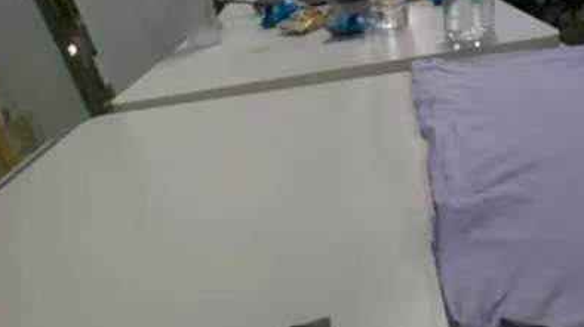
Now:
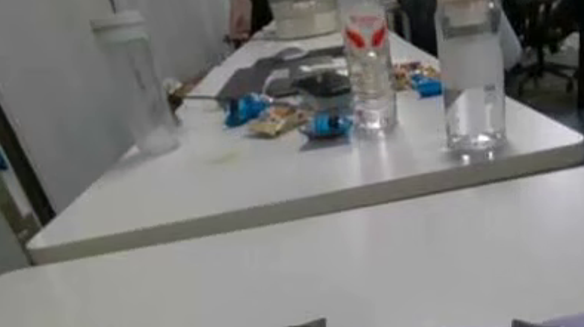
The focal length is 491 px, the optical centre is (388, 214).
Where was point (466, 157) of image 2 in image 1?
[457, 45]
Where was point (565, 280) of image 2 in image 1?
[504, 115]
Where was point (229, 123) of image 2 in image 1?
[264, 24]
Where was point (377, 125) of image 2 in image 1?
[390, 25]
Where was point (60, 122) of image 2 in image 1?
[108, 35]
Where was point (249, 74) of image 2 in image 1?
out of view
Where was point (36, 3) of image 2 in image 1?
out of view
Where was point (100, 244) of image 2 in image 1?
[164, 104]
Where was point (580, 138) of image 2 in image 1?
[555, 32]
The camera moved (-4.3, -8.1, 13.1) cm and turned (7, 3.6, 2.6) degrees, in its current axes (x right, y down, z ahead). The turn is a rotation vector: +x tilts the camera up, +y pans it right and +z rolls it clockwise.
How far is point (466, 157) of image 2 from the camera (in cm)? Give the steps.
Same point in image 1: (457, 45)
Lens distortion: small
With the camera's turn undone = (457, 45) rotated by (-7, -3.6, -2.6) degrees = (418, 108)
Parallax in y = 108 - 157 = -49 px
Pixels from centre = 108 - 214 = -106 px
Depth = (focal length × move down - pixels from centre × move ahead) / parallax = (491 × (-8.1) - (-106) × 13.1) / (-49) = (-3977.1 - (-1388.6)) / (-49) = -2588.5 / (-49) = 52.8 cm
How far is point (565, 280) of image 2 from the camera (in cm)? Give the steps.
Same point in image 1: (504, 115)
Lens distortion: small
With the camera's turn undone = (504, 115) rotated by (-7, -3.6, -2.6) degrees = (467, 173)
Parallax in y = 173 - 280 = -107 px
Pixels from centre = 173 - 214 = -41 px
Depth = (focal length × move down - pixels from centre × move ahead) / parallax = (491 × (-8.1) - (-41) × 13.1) / (-107) = (-3977.1 - (-537.1)) / (-107) = -3440 / (-107) = 32.1 cm
